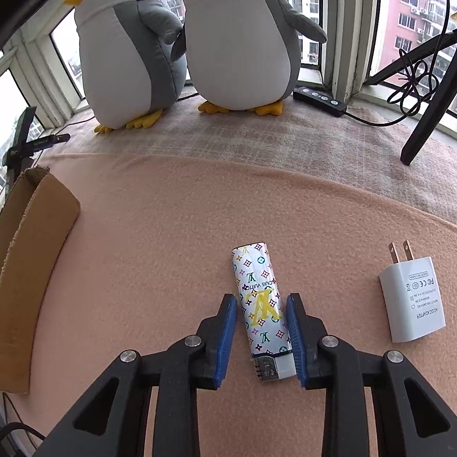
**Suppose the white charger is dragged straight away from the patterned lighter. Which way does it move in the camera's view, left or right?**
right

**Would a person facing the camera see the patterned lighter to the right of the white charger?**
yes

